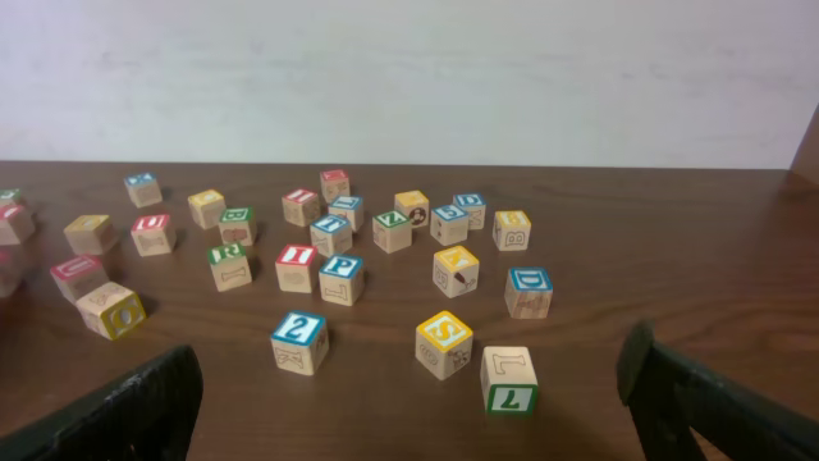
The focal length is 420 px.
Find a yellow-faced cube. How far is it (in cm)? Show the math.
Pixel: (456, 264)
Opposite edges: (455, 246), (455, 295)
Size in pixels = 295 - 246 = 49 px
Physical size ≈ 4.2 cm
Distance from the camera = focal length × physical size / size in pixels = 420 × 4.2 / 49 = 36.0 cm
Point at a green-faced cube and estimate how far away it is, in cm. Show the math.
Pixel: (507, 370)
Opposite edges: (508, 347), (508, 414)
Size in pixels = 414 - 347 = 67 px
Physical size ≈ 4.1 cm
Distance from the camera = focal length × physical size / size in pixels = 420 × 4.1 / 67 = 25.7 cm
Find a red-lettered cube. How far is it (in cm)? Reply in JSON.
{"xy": [78, 274], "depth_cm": 33.9}
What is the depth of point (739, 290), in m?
0.366
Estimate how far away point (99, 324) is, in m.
0.311
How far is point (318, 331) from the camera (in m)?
0.287
